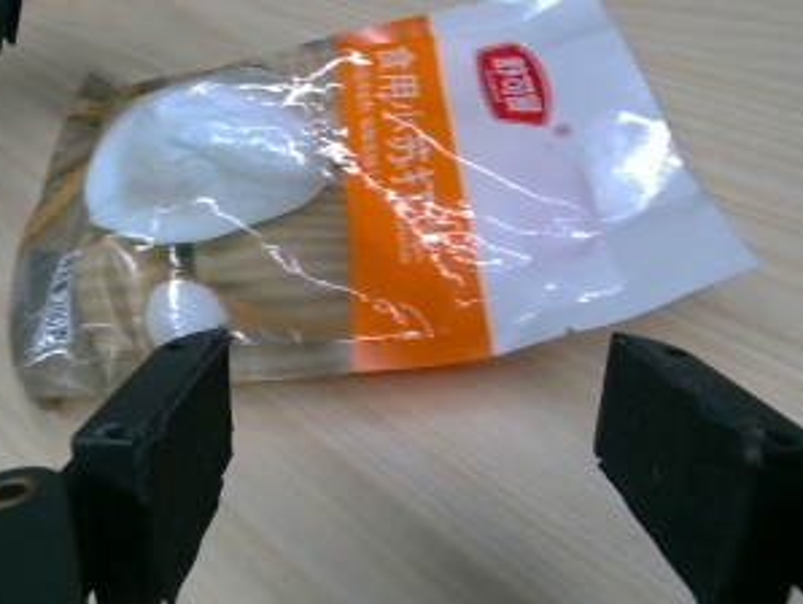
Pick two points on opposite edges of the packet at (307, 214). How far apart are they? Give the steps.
True span ≈ 20.7 cm
Opposite edges: (16, 270), (673, 144)
Span in pixels = √((673 - 16)² + (270 - 144)²) = 669 px
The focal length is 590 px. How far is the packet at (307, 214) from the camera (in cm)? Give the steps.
Depth = focal length · true span / span in pixels = 590 · 20.7 / 669 = 18.3 cm
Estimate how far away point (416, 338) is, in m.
0.156
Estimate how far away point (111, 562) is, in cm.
6.8
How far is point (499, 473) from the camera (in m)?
0.145
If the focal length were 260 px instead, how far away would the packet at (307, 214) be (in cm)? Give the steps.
Depth = focal length · true span / span in pixels = 260 · 20.7 / 669 = 8.0 cm
